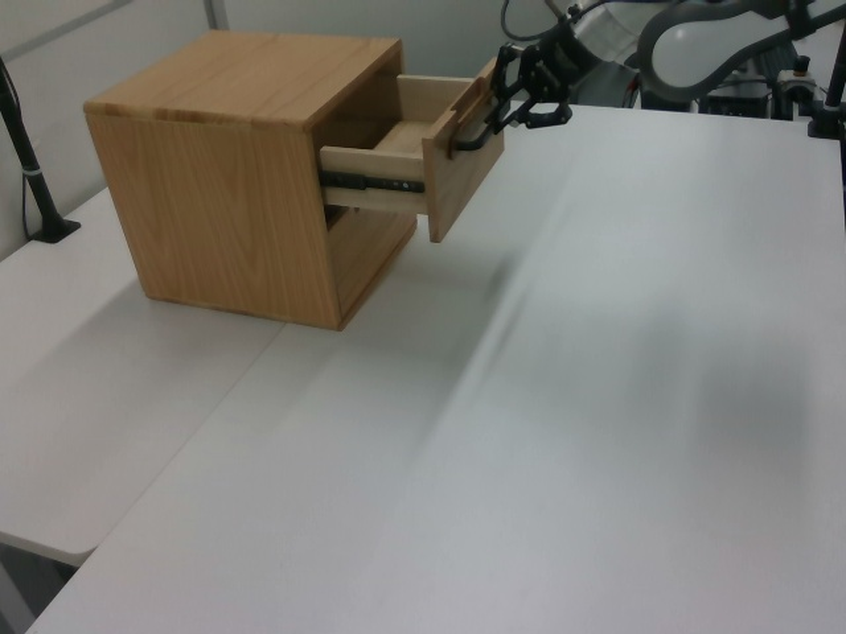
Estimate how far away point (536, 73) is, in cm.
104.0
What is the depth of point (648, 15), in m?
0.935
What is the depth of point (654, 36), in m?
0.858
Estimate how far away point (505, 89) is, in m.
1.084
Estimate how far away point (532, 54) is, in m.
1.033
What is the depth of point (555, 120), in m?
1.065
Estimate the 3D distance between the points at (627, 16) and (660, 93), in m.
0.113
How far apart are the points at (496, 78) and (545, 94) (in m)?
0.071
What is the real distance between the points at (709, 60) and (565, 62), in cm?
20.3
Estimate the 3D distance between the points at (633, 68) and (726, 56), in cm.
19.9
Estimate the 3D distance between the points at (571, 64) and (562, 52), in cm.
1.8
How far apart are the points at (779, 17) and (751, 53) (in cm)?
4.1
